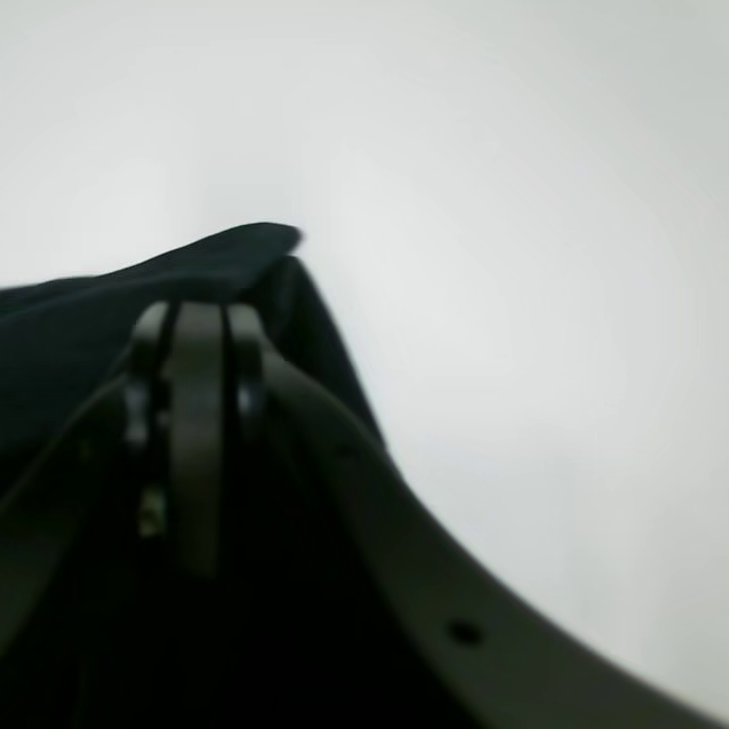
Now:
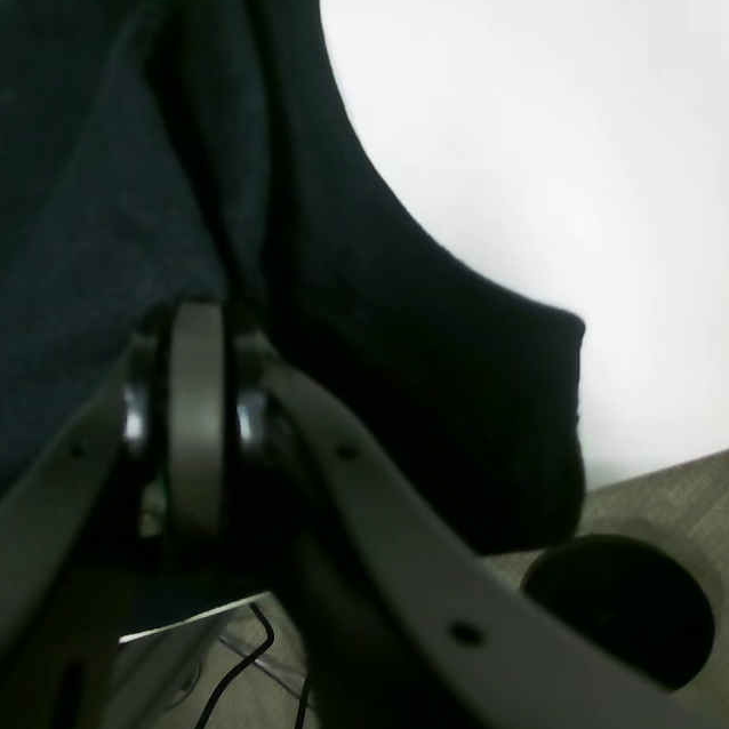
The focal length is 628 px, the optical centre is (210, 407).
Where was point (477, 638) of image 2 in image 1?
on the gripper
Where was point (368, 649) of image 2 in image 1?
on the gripper
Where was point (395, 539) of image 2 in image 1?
on the gripper
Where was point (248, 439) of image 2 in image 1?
moved
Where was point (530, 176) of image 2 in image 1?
out of view
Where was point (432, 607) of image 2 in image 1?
on the gripper
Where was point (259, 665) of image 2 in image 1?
out of view
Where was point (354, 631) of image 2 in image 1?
on the gripper
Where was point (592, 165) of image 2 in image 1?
out of view
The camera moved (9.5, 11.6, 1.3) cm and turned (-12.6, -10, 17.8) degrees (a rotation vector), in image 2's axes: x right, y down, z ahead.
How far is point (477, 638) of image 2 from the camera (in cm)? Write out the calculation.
Match in image 1: it moves with the camera, so can't triangulate
Depth by eye: about 5.8 cm
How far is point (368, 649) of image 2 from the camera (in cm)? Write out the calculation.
Match in image 1: it moves with the camera, so can't triangulate
Depth by eye: about 6.7 cm
